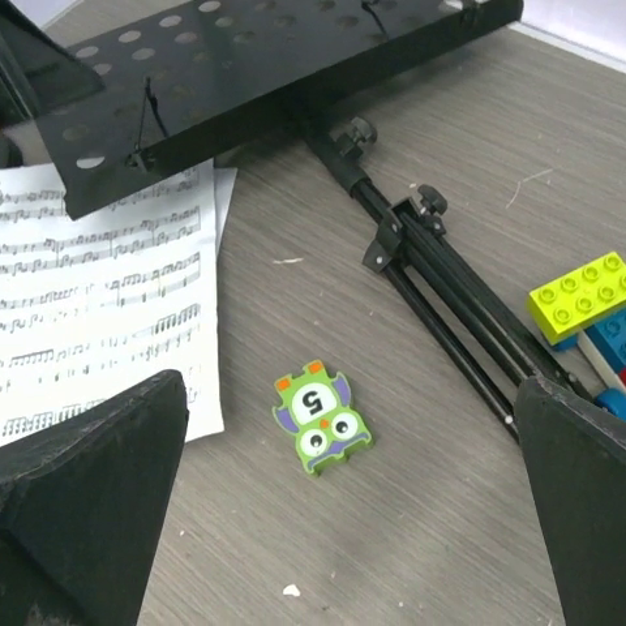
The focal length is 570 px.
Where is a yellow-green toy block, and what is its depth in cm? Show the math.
Pixel: (600, 287)
Endpoints: (573, 272), (597, 319)
Apparent size = sqrt((597 - 573)^2 + (319 - 272)^2) = 53 px
Physical size: about 3.3 cm
Distance from the camera = focal length * physical size / apparent size = 570 * 3.3 / 53 = 35.5 cm
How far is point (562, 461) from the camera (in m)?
0.115
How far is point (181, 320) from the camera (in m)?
0.424
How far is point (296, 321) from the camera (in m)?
0.429
